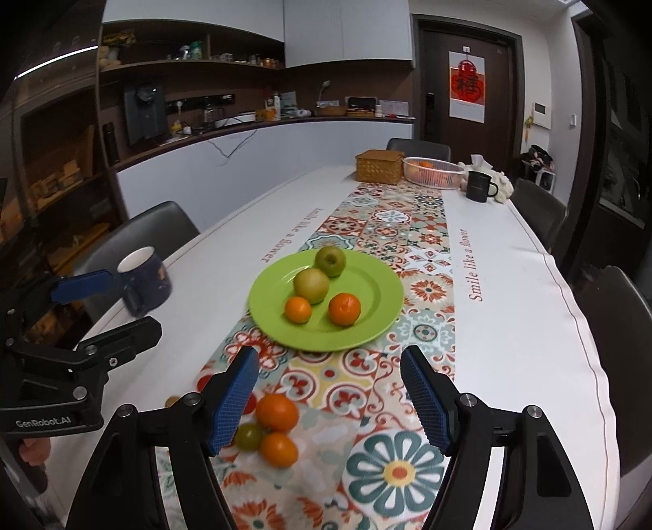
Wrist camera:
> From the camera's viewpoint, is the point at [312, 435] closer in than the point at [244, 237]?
yes
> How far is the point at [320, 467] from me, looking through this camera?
182 mm
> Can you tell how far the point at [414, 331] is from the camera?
309 mm
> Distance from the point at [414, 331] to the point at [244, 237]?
421 mm
